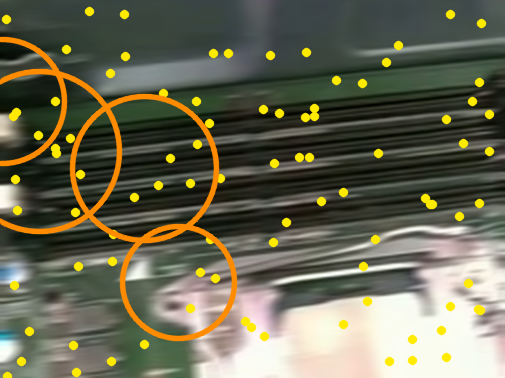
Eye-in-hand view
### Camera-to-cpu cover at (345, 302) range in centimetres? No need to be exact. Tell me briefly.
The cpu cover at (345, 302) sits about 20 centimeters away.

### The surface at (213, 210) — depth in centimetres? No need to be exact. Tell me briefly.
Looks like 21 centimeters.

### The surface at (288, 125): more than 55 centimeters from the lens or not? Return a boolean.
false

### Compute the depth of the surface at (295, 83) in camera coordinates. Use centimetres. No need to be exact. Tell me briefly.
Looks like 23 centimeters.

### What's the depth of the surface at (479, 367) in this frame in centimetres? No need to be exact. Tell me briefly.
Approximately 20 centimeters.

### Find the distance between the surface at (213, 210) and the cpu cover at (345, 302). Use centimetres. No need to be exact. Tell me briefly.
It's about 5 centimeters.

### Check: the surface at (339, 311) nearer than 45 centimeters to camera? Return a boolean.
true

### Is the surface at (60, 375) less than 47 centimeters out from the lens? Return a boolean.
true

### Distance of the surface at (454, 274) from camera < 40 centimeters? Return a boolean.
true

